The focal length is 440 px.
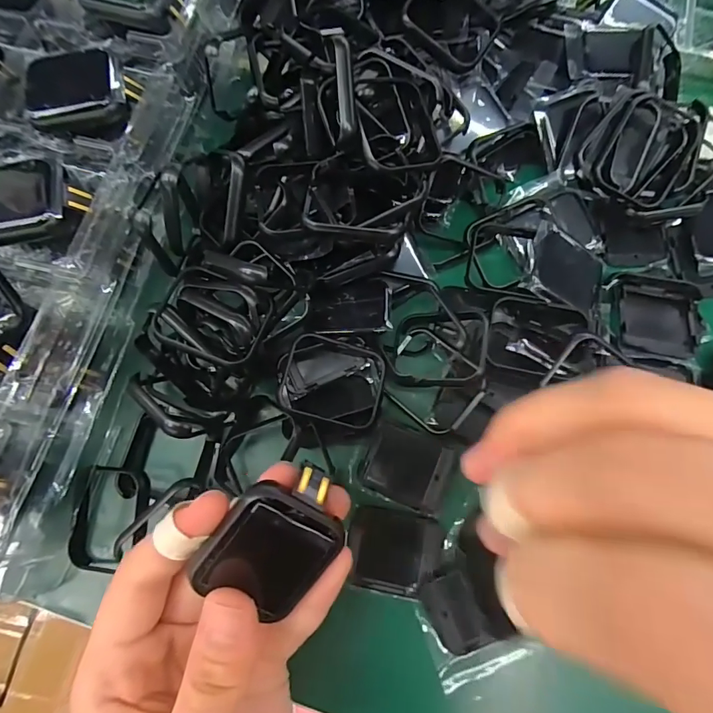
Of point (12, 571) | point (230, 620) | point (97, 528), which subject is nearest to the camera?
point (230, 620)

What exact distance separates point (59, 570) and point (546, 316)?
0.810 ft

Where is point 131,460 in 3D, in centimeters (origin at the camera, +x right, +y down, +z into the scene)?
(-10.3, 4.8, 20.2)

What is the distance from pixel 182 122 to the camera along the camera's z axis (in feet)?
0.676

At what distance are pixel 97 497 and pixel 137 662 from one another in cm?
8.5

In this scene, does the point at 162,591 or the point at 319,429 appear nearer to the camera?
the point at 162,591

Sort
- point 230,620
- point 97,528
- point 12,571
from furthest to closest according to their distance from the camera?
point 97,528 > point 12,571 > point 230,620

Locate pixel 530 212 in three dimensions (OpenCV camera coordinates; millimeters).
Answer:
(86, -71, 217)

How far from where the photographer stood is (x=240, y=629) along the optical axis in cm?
13.0

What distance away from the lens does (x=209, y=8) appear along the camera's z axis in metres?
0.218

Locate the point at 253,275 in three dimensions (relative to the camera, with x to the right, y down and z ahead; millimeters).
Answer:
(-40, -32, 170)

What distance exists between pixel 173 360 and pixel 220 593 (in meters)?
0.115

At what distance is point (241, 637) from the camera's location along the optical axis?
130mm

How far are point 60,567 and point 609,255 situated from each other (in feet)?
0.970

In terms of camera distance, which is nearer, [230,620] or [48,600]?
[230,620]

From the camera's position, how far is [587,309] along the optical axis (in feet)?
0.681

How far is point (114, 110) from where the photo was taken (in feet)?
0.639

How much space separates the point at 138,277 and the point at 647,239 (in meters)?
0.254

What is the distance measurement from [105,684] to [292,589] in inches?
2.43

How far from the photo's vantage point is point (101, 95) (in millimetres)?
191

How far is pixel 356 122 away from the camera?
0.180 metres

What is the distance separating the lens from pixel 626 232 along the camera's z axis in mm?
228
